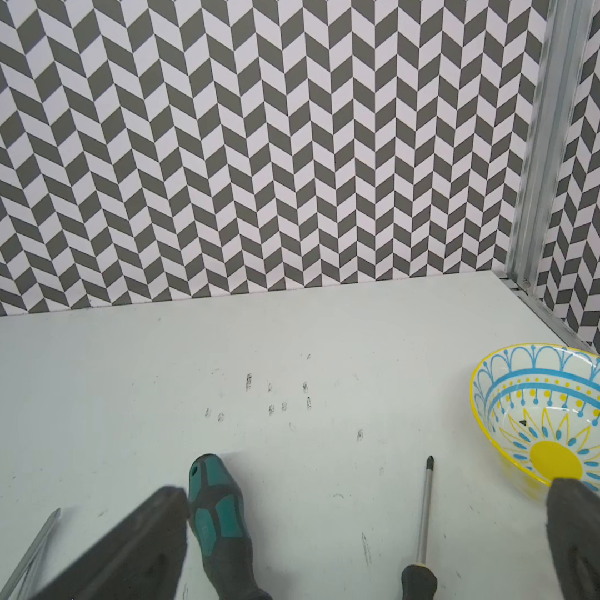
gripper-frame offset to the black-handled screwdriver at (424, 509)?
right: 0.046 m, down: 0.133 m, forward: 0.085 m
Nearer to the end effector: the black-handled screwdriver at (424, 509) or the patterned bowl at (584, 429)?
black-handled screwdriver
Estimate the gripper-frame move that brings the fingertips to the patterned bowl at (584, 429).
right: 0.165 m, down: 0.117 m, forward: 0.130 m
